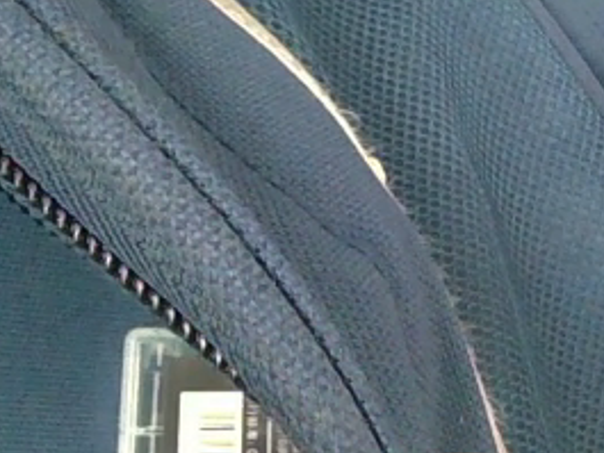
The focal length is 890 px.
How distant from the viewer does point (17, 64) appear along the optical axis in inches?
2.76

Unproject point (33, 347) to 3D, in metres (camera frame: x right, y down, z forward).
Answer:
(-0.043, 0.019, 0.152)

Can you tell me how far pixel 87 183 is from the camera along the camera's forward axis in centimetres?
7.0

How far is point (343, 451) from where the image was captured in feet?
0.210

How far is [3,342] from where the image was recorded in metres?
0.152

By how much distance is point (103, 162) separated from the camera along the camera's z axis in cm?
6.7

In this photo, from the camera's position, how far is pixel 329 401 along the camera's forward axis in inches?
2.52

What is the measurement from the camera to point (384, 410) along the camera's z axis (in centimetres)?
6.7

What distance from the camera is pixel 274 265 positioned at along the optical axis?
0.067 meters

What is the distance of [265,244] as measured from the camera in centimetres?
6.7
